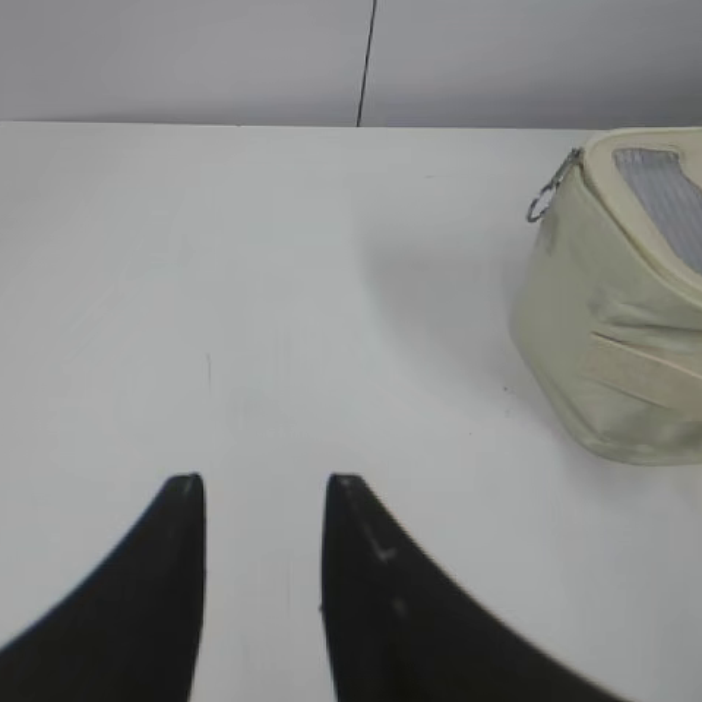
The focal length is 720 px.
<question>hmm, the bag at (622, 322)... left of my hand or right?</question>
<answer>Right</answer>
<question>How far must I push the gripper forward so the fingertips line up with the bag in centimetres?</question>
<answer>24.3 cm</answer>
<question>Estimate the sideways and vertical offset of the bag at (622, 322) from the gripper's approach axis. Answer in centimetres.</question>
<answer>Right: 18.4 cm, down: 5.3 cm</answer>
